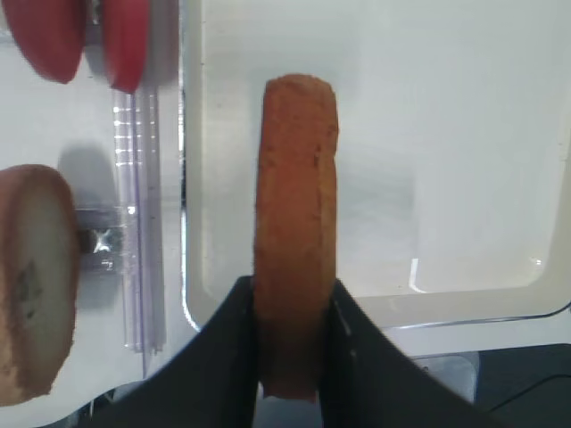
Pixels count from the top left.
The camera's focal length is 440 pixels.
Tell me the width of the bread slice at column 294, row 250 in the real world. 17 millimetres
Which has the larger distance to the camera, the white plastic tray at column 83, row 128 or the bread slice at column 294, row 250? The white plastic tray
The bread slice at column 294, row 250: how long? 73 millimetres
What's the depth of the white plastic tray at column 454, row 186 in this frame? 271 millimetres
